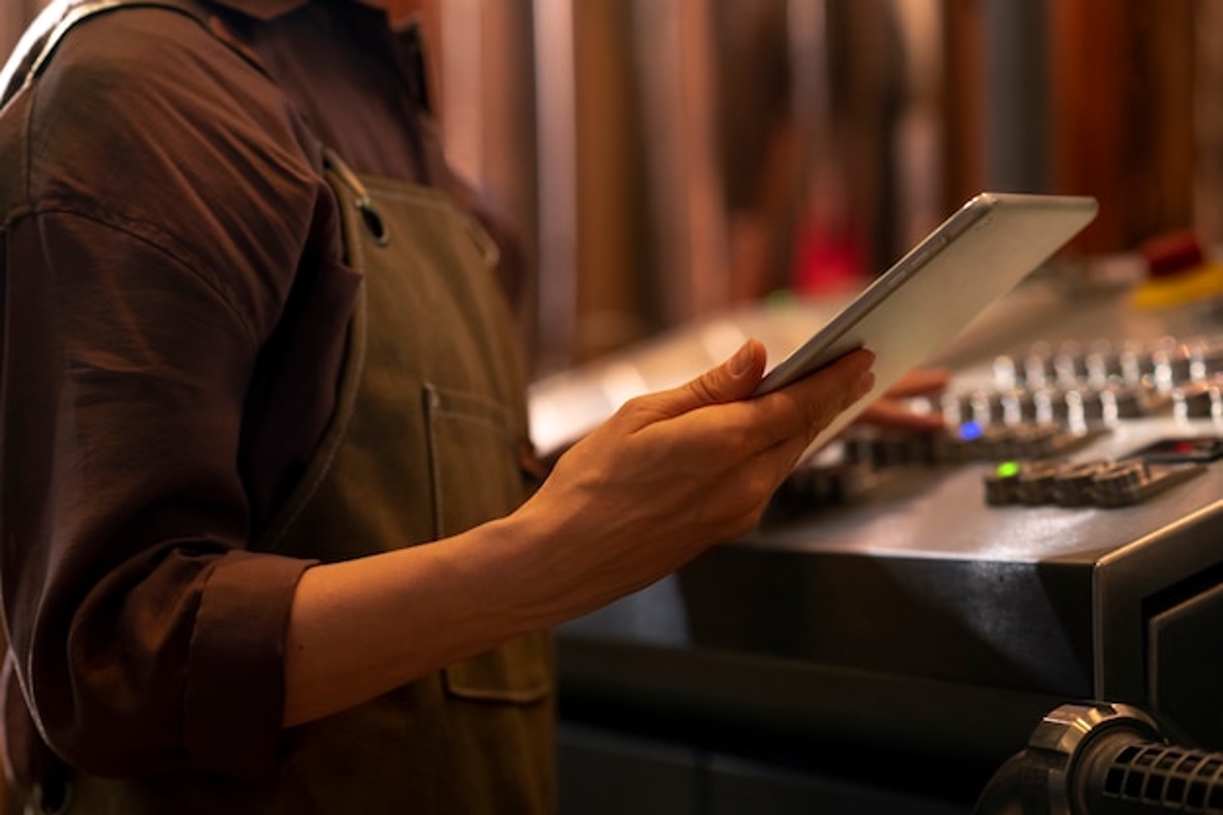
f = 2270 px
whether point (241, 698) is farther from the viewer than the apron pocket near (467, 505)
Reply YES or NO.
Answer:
NO.
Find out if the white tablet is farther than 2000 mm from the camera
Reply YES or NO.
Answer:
NO.
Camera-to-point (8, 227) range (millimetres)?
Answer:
Around 1119 mm.
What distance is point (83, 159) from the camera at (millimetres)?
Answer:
Around 1115 mm.
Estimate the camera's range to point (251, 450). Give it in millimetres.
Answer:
Around 1170 mm.
